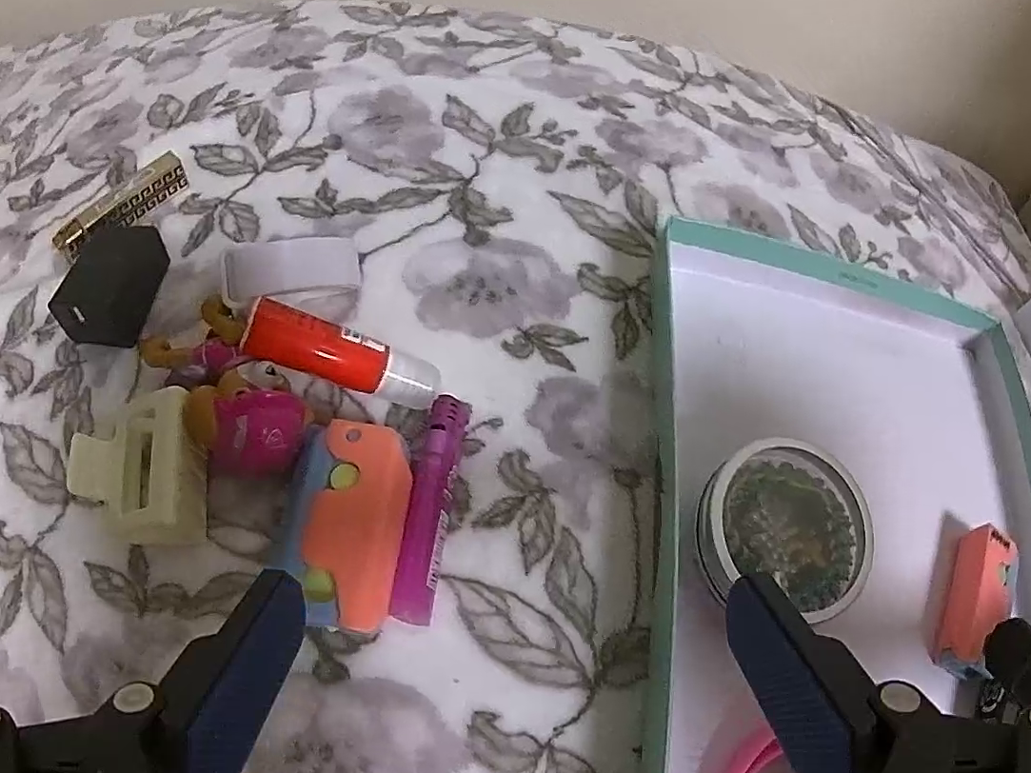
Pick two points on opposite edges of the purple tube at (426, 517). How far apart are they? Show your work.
Real span ≈ 8.0 cm
Opposite edges: (406, 622), (450, 395)
Apparent span = √((450 - 406)² + (622 - 395)²) = 231 px
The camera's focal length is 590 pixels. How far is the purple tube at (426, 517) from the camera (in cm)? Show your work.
Distance from the camera = focal length · real span / apparent span = 590 · 8.0 / 231 = 20.4 cm
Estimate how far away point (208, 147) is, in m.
0.285
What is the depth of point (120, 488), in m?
0.173
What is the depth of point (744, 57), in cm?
40.1
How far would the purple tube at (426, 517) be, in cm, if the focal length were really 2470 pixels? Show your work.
Distance from the camera = focal length · real span / apparent span = 2470 · 8.0 / 231 = 85.5 cm
